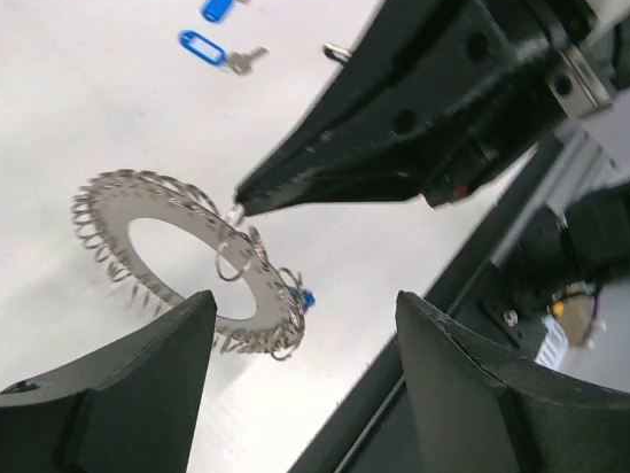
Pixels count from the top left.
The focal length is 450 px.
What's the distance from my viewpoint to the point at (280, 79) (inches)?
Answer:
18.7 inches
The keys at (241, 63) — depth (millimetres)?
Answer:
462 millimetres
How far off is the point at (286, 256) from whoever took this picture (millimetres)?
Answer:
399 millimetres
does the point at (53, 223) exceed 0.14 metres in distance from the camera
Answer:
Yes
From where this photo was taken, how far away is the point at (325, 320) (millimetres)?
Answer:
391 millimetres
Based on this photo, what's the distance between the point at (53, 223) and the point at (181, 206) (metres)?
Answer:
0.179 metres
